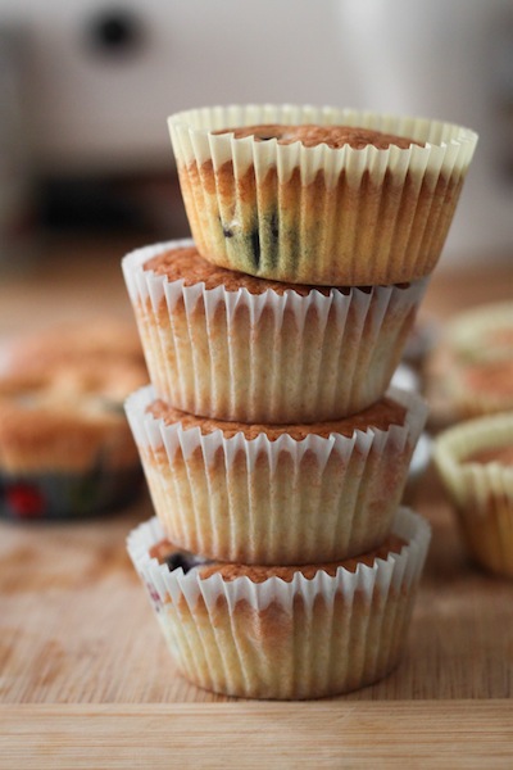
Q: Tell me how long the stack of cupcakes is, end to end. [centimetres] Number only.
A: 13.3
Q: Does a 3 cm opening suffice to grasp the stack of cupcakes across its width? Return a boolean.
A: False
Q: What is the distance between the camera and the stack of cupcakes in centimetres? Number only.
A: 41.8
